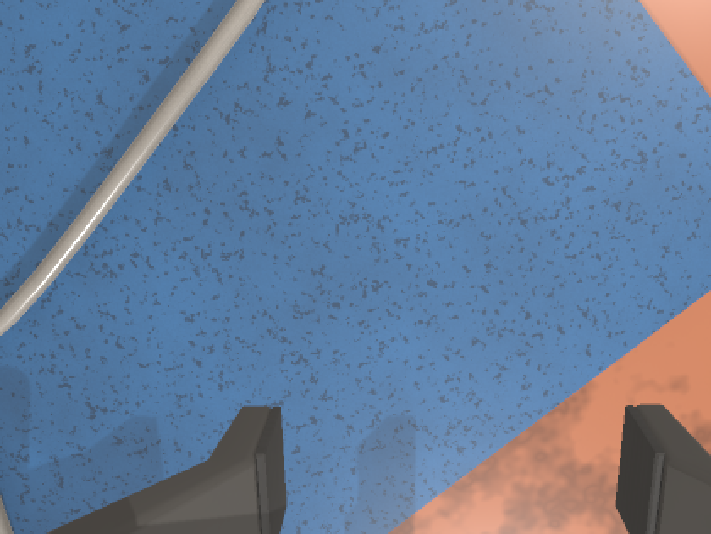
The camera is separated from the surface at 181,316 by 11 inches.
Looking through the camera, the surface at 119,477 is about 12 inches away.
From the lens, the surface at 114,153 is about 10 inches away.
From where the picture was taken, the surface at 43,144 is about 10 inches away.
The image puts the surface at 159,424 at a depth of 11 inches.
The distance from the surface at 156,90 to the surface at 114,153 is 1 inch.
Taking depth into account, the surface at 181,316 and the surface at 4,433 are 3 inches apart.
